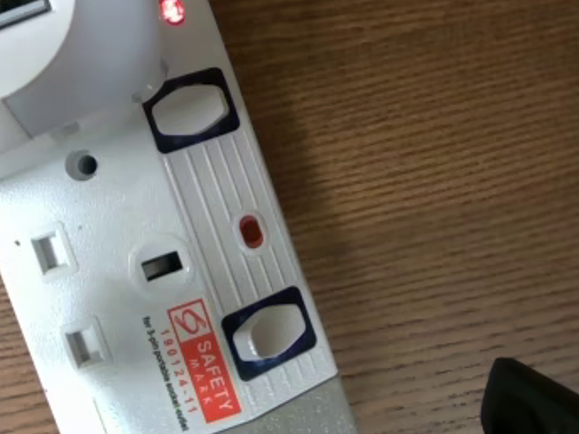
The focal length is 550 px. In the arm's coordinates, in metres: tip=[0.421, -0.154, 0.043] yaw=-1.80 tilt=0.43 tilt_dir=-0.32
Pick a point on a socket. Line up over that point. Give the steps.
Socket: pixel (159, 252)
Where the gripper would land: (215, 338)
Offset right in the image ≈ -0.013 m
Offset up in the image ≈ 0.019 m
Image right, in the arm's axes = (cos(yaw), sin(yaw)) = (cos(-1.80), sin(-1.80)) = (-0.227, -0.974)
Image up, in the arm's axes = (-sin(yaw), cos(yaw)) = (0.974, -0.227)
Move = offset right × image right + offset up × image up = -0.013 × (-0.227, -0.974) + 0.019 × (0.974, -0.227) = (0.021, 0.008) m
Target = tip + move = (0.421, -0.154) + (0.021, 0.008) = (0.442, -0.146) m
Distance to move = √(0.021² + 0.008²) = 0.022 m
Lined up before moving (within 0.02 m)? 0.022 ≥ 0.02, so no
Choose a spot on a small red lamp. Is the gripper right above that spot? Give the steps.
Small red lamp: pixel (173, 9)
Where the gripper would land: (215, 338)
Offset right in the image ≈ -0.010 m
Offset up in the image ≈ 0.072 m
Image right, in the arm's axes = (cos(yaw), sin(yaw)) = (cos(-1.80), sin(-1.80)) = (-0.227, -0.974)
Image up, in the arm's axes = (-sin(yaw), cos(yaw)) = (0.974, -0.227)
Move = offset right × image right + offset up × image up = -0.010 × (-0.227, -0.974) + 0.072 × (0.974, -0.227) = (0.072, -0.007) m
Target = tip + move = (0.421, -0.154) + (0.072, -0.007) = (0.493, -0.161) m
Distance to move = √(0.072² + (-0.007)²) = 0.072 m
Lined up (within 0.02 m)? 0.072 ≥ 0.02, so no
